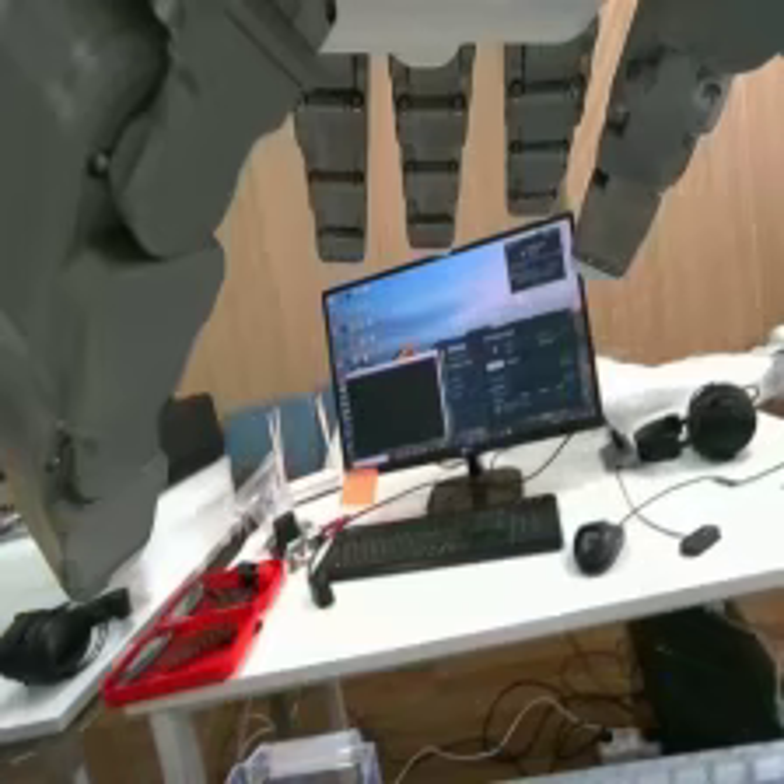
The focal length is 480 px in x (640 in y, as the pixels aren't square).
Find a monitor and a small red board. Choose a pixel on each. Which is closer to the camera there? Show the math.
Monitor: pixel (481, 348), depth ≈ 99.6 cm
Small red board: pixel (204, 631), depth ≈ 79.3 cm
Comparison: 79.3 < 99.6
Answer: small red board
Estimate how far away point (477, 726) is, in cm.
159.2
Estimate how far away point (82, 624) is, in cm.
84.2
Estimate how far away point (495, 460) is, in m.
1.180
